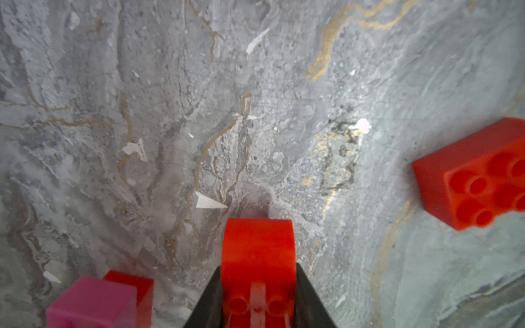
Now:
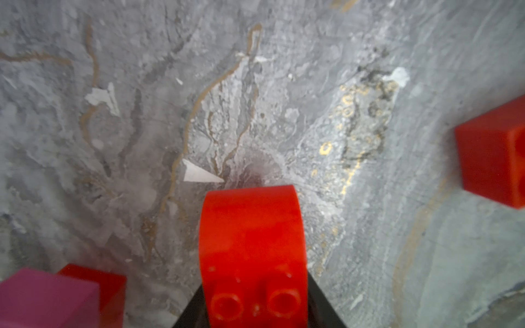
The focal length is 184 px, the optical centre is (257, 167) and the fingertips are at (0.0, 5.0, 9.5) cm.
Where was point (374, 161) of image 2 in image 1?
[347, 190]
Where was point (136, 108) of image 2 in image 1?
[159, 155]
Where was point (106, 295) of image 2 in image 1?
[140, 295]
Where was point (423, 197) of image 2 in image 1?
[390, 217]
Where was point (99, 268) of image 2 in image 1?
[133, 274]
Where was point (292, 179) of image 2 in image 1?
[281, 204]
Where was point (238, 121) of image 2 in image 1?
[236, 162]
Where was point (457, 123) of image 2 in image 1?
[414, 158]
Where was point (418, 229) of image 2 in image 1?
[388, 242]
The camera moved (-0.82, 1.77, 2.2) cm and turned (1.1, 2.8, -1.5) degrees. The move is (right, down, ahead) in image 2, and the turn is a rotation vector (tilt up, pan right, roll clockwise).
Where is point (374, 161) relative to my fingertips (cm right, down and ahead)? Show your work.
In image 1: (347, 190)
Lens distortion: small
Corrected for the turn = (347, 190) rotated by (-1.1, -2.8, 1.5) degrees = (336, 195)
Disparity in x = 336 - 374 = -38 px
Pixels from centre = 336 - 257 = 79 px
Depth = (focal length × move right - pixels from centre × move ahead) / disparity = (184 × (-0.82) - 79 × 2.2) / (-38) = (-150.88 - 173.8) / (-38) = -324.68 / (-38) = 8.5 cm
Right of the camera = (x - centre x) × depth / focal length = (374 - 257) × 8.5 / 184 = 5.4 cm
Down from the camera = (y - centre y) × depth / focal length = (161 - 167) × 8.5 / 184 = -0.3 cm
Offset = (right, down, depth) - fingertips = (5.4, -0.3, 8.5) - (0.0, 5.0, 9.5) = (5.4, -5.3, -1.0) cm
Between the fingers? no
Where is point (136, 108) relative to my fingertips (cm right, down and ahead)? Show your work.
In image 1: (159, 155)
Lens distortion: small
Corrected for the turn = (159, 155) rotated by (-1.1, -2.8, 1.5) degrees = (148, 156)
Disparity in y = 156 - 108 = 48 px
Pixels from centre = 156 - 167 = -11 px
Depth = (focal length × move down - pixels from centre × move ahead) / disparity = (184 × 1.77 - (-11) × 2.2) / 48 = (325.68 - (-24.2)) / 48 = 349.88 / 48 = 7.3 cm
Right of the camera = (x - centre x) × depth / focal length = (136 - 257) × 7.3 / 184 = -4.8 cm
Down from the camera = (y - centre y) × depth / focal length = (108 - 167) × 7.3 / 184 = -2.3 cm
Offset = (right, down, depth) - fingertips = (-4.8, -2.3, 7.3) - (0.0, 5.0, 9.5) = (-4.8, -7.3, -2.2) cm
Between the fingers? no
